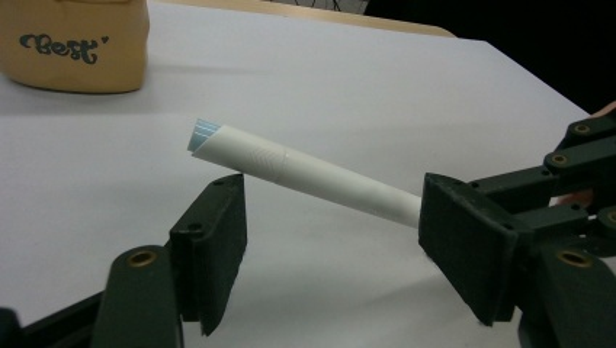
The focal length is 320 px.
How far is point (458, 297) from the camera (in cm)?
17.1
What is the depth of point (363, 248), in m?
0.17
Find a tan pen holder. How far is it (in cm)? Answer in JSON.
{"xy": [73, 41], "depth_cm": 16.3}
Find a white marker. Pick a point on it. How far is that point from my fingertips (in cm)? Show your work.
Where the fingertips would meet: at (336, 192), depth ~ 11.2 cm
White marker: at (223, 145), depth ~ 9.4 cm
Ahead = object depth - fingertip depth = 9.4 - 11.2 = -1.8 cm
Right of the fingertips ~ -3.5 cm
Down from the fingertips ~ -1.5 cm
Total distance = sqrt(ahead**2 + right**2 + down**2) = sqrt((-1.8)**2 + (-3.5)**2 + (-1.5)**2) = 4.2 cm
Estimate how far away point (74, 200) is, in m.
0.14
